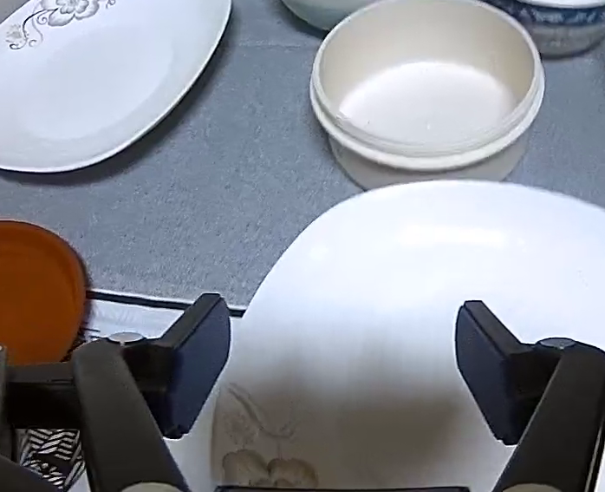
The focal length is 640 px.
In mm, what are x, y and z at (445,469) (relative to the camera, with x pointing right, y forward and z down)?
(59, 260, 97)

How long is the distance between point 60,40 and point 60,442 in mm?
328

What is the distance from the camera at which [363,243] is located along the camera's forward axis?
303 millimetres

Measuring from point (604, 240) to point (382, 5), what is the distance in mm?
185

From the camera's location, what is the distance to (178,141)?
39.8 centimetres

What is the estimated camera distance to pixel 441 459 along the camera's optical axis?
0.864 feet

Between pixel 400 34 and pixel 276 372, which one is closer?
pixel 276 372

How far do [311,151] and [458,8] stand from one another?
120mm

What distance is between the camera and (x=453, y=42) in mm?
369

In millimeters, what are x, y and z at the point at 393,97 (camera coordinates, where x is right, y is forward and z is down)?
(55, 381, -89)

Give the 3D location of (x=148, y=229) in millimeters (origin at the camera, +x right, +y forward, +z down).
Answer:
(-88, 363, -8)

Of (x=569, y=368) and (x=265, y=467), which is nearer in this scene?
(x=569, y=368)

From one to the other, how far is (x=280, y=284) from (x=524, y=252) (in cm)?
11.4

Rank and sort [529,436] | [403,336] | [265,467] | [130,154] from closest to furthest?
[529,436] < [265,467] < [403,336] < [130,154]

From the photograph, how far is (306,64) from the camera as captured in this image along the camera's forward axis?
41.7 cm

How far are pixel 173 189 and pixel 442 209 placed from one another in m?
0.161

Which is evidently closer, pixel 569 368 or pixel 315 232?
pixel 569 368

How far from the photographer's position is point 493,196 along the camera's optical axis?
298mm

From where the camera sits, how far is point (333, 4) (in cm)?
38.0

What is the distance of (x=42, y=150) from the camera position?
39.8cm

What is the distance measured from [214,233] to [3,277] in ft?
0.431

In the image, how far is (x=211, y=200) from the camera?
367 millimetres

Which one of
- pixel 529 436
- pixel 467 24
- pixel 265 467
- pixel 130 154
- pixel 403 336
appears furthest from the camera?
pixel 130 154
